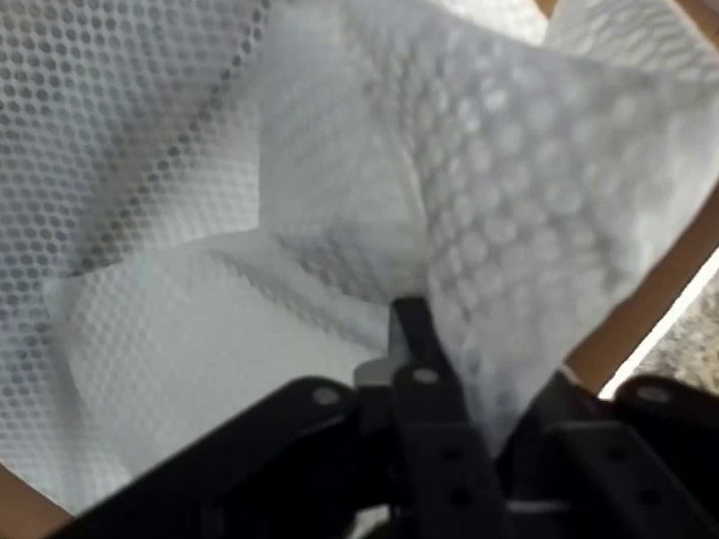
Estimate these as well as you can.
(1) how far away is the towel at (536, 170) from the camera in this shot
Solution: 12.5 centimetres
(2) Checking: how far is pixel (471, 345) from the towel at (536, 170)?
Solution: 3.4 centimetres
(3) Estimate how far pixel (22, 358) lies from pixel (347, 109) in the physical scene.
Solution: 19.2 centimetres
